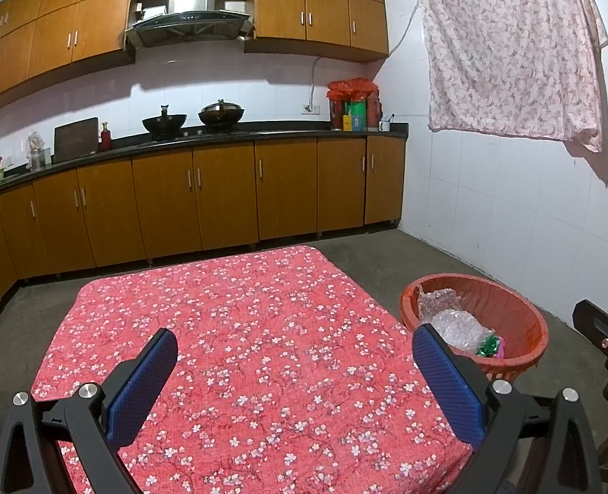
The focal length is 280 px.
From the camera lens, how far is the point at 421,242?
77.61 inches

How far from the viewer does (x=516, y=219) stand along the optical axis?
1.209m

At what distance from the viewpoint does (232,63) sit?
1.810 m

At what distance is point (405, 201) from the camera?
209.4 cm

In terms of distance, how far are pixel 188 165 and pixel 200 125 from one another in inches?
21.13

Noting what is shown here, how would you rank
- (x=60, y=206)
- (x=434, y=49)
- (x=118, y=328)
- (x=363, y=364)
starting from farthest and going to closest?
(x=434, y=49)
(x=60, y=206)
(x=118, y=328)
(x=363, y=364)

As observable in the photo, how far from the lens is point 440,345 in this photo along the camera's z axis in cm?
8.5

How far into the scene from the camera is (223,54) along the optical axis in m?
1.751

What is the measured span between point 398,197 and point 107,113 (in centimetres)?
235.2

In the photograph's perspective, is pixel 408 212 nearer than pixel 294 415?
No

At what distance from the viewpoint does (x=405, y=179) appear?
6.683ft

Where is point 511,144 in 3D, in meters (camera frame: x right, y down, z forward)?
(1.103, -0.544, 1.135)

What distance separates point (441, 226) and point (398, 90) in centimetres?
110.3

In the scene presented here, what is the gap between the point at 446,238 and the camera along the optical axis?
175.2 centimetres

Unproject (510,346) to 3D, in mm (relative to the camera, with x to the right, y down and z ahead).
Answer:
(397, 189, 413)

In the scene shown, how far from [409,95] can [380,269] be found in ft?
4.307

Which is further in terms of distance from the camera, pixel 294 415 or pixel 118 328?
pixel 118 328

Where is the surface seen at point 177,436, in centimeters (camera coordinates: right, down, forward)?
(-12.1, 18.3, 20.9)

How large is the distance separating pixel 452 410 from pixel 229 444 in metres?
0.226

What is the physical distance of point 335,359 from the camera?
32.4cm

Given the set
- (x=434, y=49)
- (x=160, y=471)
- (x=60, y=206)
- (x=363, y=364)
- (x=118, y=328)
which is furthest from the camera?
(x=434, y=49)

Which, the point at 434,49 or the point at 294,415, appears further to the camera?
the point at 434,49

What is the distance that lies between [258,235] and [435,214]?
1216 millimetres
